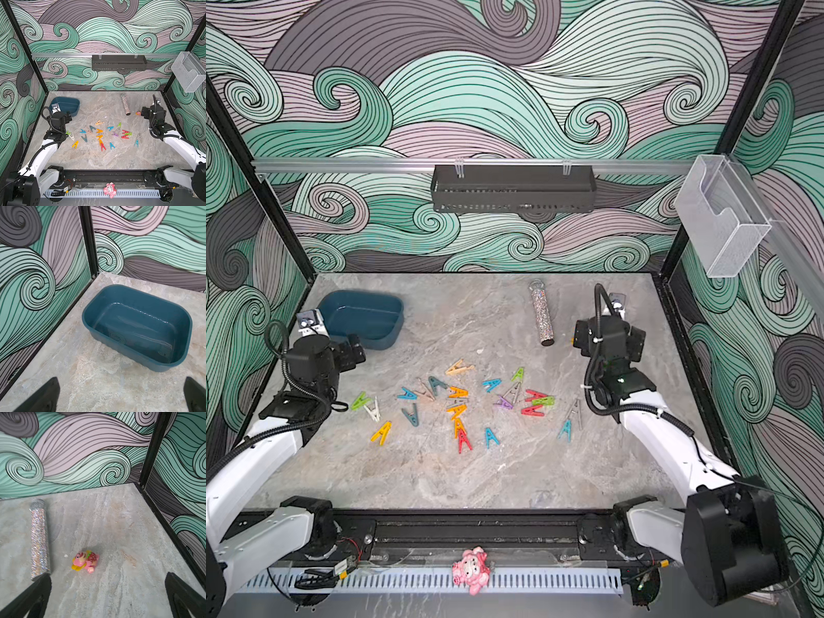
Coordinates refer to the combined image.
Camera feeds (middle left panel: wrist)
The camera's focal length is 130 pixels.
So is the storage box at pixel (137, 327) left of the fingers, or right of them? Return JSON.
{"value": "right"}
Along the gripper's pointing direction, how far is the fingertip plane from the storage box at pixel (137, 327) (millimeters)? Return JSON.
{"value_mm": 235}
